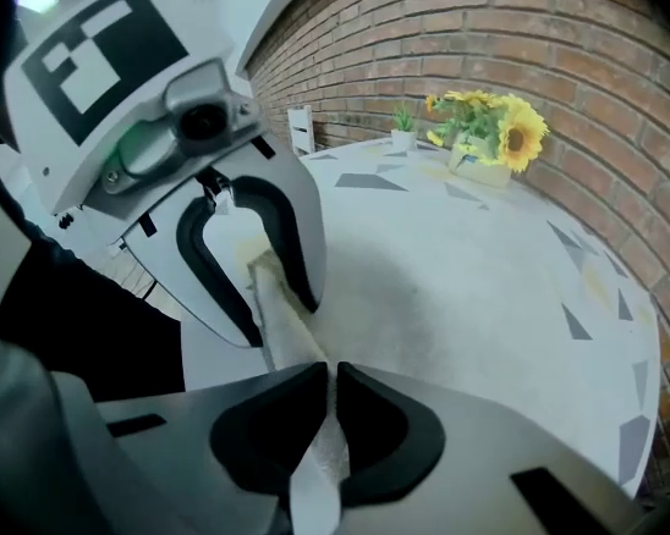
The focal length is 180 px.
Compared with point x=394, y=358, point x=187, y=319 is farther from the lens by 4cm.
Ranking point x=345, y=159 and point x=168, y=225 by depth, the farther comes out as point x=345, y=159.
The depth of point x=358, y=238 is 20cm.
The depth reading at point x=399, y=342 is 12cm.
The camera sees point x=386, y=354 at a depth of 11cm.
